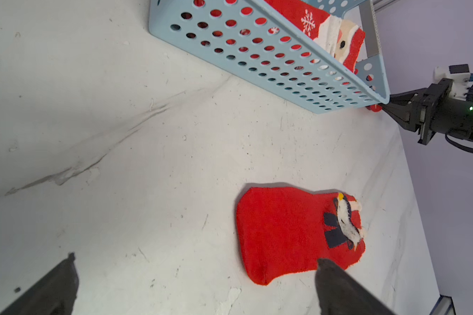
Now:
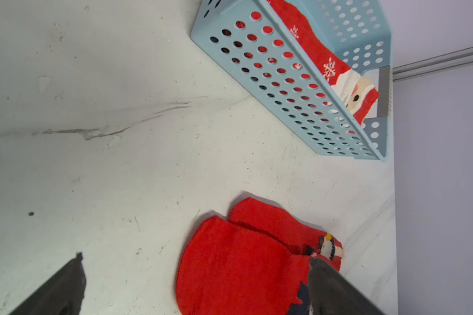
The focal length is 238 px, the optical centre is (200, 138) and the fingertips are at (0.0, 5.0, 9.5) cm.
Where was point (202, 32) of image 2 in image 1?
[161, 23]
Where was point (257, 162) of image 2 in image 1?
[255, 144]
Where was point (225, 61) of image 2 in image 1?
[194, 47]
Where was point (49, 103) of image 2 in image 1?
[3, 158]
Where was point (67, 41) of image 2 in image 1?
[5, 80]
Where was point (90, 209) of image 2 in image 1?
[86, 258]
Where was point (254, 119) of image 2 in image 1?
[241, 98]
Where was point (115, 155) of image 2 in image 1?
[98, 189]
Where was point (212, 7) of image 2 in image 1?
out of view
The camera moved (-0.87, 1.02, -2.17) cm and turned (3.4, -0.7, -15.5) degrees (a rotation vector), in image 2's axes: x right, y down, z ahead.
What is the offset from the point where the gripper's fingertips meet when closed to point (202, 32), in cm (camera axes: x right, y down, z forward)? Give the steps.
In image 1: (161, 23)
Lens distortion: small
Corrected for the turn = (161, 23) rotated by (-3.4, 0.7, 15.5) degrees = (194, 34)
Shift in x = 194 - 202 = -8 px, too small to triangulate
Depth ≈ 21.1 cm
Right of the camera ≈ 0.2 cm
Down from the camera ≈ -8.7 cm
Offset = (right, down, depth) - fingertips = (0.2, -8.7, 21.1) - (0.0, 5.0, 9.5) = (0.2, -13.7, 11.6) cm
Between the fingers? no
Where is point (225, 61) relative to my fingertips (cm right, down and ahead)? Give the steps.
In image 1: (194, 47)
Lens distortion: small
Corrected for the turn = (194, 47) rotated by (-3.4, 0.7, 15.5) degrees = (219, 65)
Shift in x = 219 - 225 = -6 px, too small to triangulate
Depth ≈ 23.4 cm
Right of the camera ≈ 2.4 cm
Down from the camera ≈ -7.1 cm
Offset = (right, down, depth) - fingertips = (2.4, -7.1, 23.4) - (0.0, 5.0, 9.5) = (2.4, -12.1, 13.9) cm
Between the fingers? no
